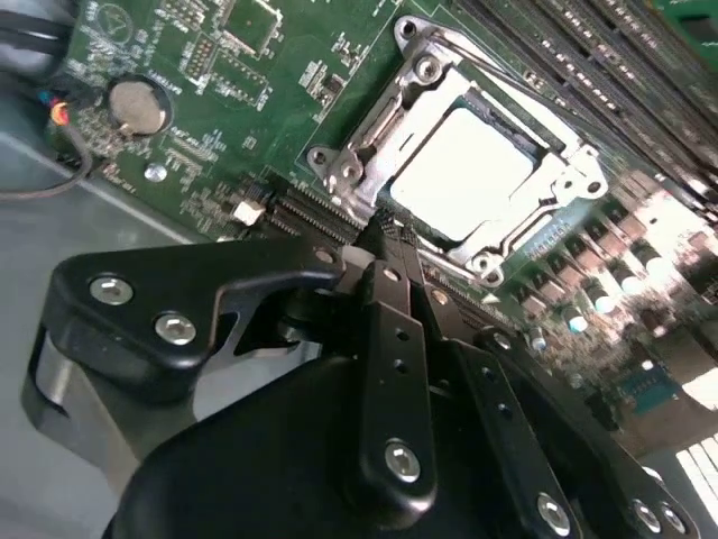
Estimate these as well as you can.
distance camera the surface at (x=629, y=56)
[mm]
147
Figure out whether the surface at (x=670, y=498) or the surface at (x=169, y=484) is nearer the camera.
surface at (x=169, y=484)
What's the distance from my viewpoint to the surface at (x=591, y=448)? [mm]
87
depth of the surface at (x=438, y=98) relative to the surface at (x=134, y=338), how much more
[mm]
88
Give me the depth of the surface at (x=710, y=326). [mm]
205
